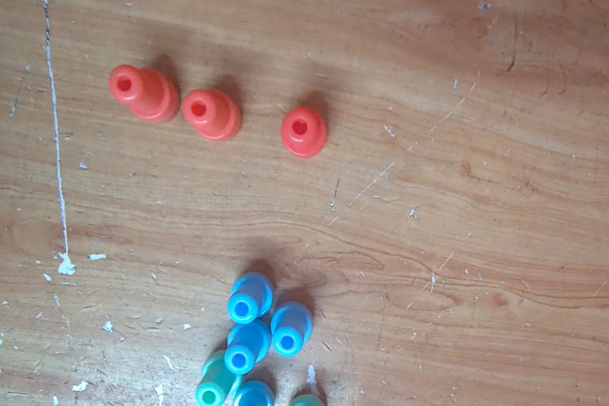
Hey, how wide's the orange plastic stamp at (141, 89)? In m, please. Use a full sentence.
Width-wise, the orange plastic stamp at (141, 89) comes in at 0.025 m.
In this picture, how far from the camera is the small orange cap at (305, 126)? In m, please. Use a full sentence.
The small orange cap at (305, 126) has a depth from the camera of 0.204 m.
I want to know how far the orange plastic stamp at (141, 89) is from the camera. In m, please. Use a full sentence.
The orange plastic stamp at (141, 89) lies at roughly 0.194 m from the camera.
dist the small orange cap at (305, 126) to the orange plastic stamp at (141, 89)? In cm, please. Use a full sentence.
The direct distance between the small orange cap at (305, 126) and the orange plastic stamp at (141, 89) works out to 8.4 cm.
